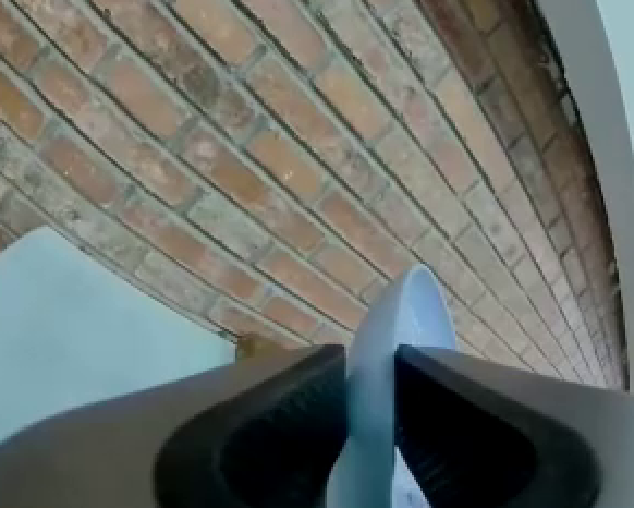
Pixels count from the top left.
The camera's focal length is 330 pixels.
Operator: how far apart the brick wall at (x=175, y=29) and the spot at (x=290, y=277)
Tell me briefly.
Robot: Around 36 centimetres.
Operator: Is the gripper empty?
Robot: No, it is holding a pale object between its fingertips.
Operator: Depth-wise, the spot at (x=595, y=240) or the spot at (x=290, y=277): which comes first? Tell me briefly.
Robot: The spot at (x=290, y=277), I think.
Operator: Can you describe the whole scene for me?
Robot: A gripper with dark fingertips holds a pale, smooth object with a rounded end. Behind it is a surface of reddish-brown and tan bricks with mortar lines that look curved, with pale areas at the left and upper right.
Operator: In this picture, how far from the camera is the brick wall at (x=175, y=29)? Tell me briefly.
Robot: Depth: 29 centimetres.
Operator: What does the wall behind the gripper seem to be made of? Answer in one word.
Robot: Brick
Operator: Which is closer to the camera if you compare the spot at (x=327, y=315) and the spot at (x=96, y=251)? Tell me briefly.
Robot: Closer: the spot at (x=96, y=251)
